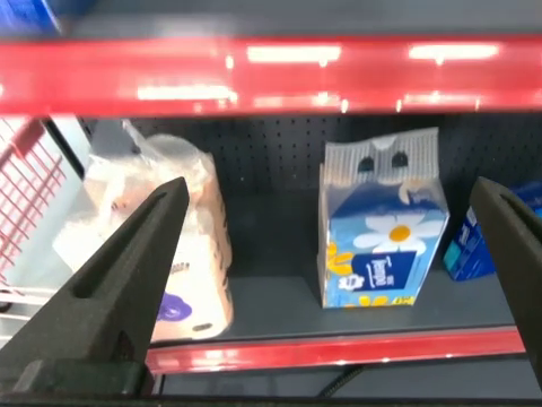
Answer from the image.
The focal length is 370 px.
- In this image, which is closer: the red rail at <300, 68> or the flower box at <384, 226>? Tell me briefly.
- The red rail is nearer.
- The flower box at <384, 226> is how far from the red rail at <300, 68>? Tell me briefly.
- I'd say 0.245 m.
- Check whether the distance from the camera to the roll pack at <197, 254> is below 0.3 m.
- no
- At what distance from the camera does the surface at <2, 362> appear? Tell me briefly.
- Depth: 0.068 m.
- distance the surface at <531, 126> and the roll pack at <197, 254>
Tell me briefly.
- ~0.573 m
